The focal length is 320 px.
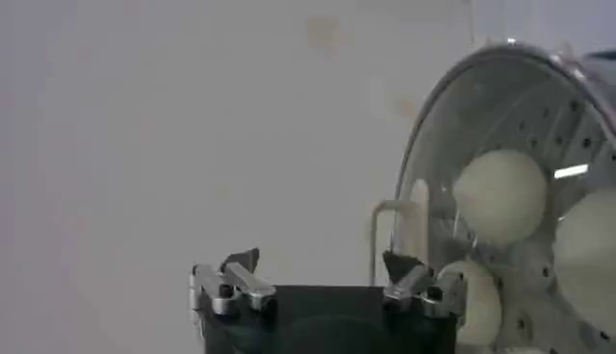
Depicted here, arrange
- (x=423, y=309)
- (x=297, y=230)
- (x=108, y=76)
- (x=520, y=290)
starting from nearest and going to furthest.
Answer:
(x=423, y=309), (x=520, y=290), (x=297, y=230), (x=108, y=76)

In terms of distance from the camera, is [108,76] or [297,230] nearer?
[297,230]

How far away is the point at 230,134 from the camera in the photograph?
1.922 feet

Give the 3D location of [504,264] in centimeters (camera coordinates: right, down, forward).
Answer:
(17.1, 7.4, 27.1)

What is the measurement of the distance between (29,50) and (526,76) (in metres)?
0.81

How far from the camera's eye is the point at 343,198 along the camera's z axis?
1.844ft

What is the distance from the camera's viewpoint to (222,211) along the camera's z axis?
0.56 metres

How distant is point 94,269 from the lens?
0.53 metres

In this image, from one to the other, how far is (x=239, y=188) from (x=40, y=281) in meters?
0.36

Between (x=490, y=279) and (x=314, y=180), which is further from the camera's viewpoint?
(x=314, y=180)

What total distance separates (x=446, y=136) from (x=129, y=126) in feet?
1.78

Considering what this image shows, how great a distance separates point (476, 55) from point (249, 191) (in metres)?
0.42

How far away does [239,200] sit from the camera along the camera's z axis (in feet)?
1.84

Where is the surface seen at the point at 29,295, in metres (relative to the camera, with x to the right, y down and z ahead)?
(-0.459, 0.196, 0.524)

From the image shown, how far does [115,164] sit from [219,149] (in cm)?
18.9

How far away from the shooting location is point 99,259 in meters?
0.54

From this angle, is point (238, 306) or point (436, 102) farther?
point (436, 102)

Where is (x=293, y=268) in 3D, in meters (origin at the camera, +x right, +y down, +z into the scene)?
(-0.022, 0.154, 0.535)

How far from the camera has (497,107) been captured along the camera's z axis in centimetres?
27.5

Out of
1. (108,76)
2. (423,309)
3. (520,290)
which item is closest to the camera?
(423,309)

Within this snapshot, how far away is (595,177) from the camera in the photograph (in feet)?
0.65

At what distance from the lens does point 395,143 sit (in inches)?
22.91

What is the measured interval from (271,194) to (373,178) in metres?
0.18
